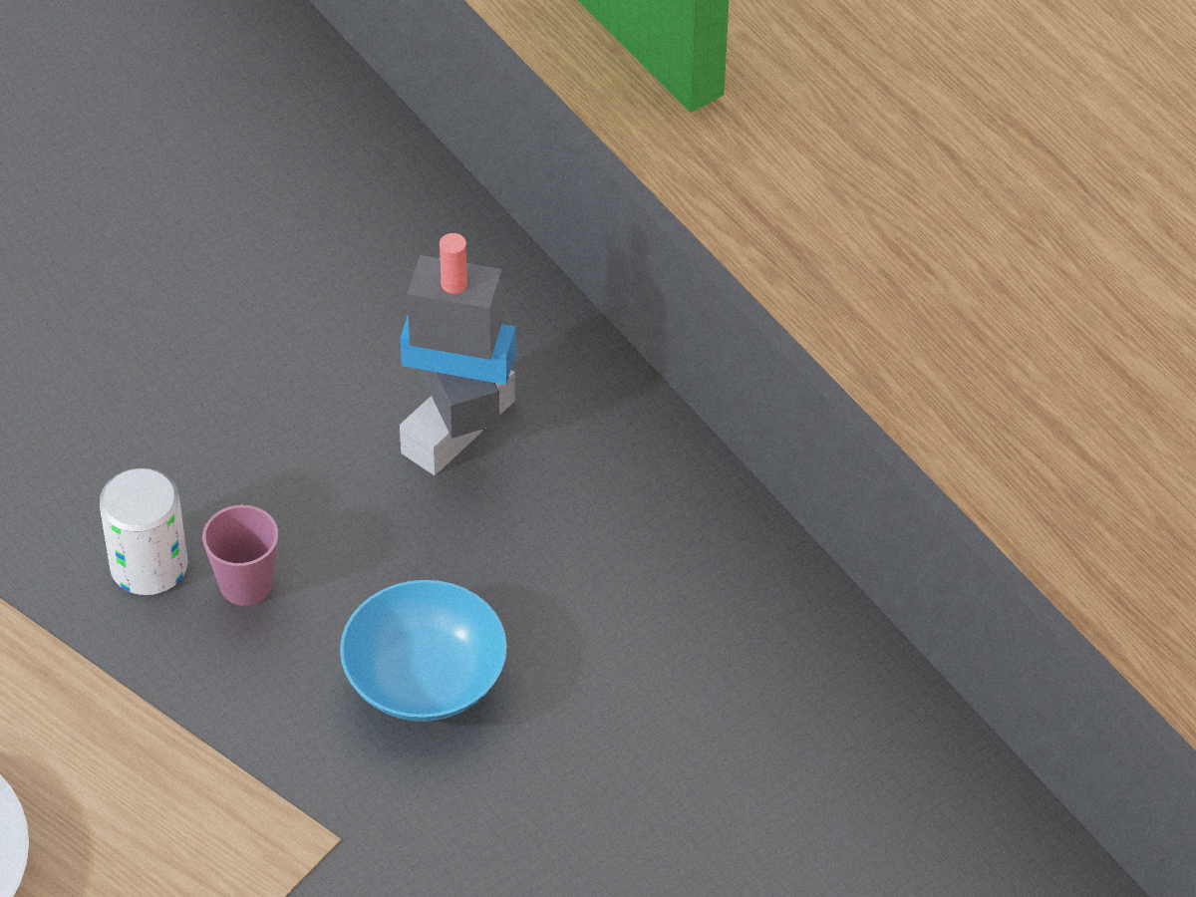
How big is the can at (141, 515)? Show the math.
Real size ~ 12.4 cm
Opposite edges: (135, 468), (152, 594)
Apparent size = sqrt((152 - 135)**2 + (594 - 468)**2) = 127 px
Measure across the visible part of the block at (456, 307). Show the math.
Real size ~ 9.0 cm
Opposite edges: (408, 299), (501, 315)
Apparent size = sqrt((501 - 408)**2 + (315 - 299)**2) = 94 px
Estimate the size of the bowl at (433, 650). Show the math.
Real size ~ 15.3 cm
Opposite edges: (340, 650), (505, 650)
Apparent size = 505 - 340 = 165 px
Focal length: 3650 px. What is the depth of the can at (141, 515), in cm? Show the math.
Distance = focal length * real size / apparent size = 3650 * 12.4 / 127 = 356.4 cm
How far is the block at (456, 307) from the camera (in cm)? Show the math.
Distance = focal length * real size / apparent size = 3650 * 9.0 / 94 = 349.5 cm
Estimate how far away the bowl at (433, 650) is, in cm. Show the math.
Distance = focal length * real size / apparent size = 3650 * 15.3 / 165 = 338.5 cm
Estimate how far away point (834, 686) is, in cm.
341.3
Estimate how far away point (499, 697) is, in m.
3.403
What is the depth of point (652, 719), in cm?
338.9
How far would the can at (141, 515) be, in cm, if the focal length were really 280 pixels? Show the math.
Distance = focal length * real size / apparent size = 280 * 12.4 / 127 = 27.3 cm
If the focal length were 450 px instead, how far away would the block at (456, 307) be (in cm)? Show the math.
Distance = focal length * real size / apparent size = 450 * 9.0 / 94 = 43.1 cm
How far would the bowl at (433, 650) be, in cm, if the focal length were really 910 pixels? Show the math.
Distance = focal length * real size / apparent size = 910 * 15.3 / 165 = 84.4 cm
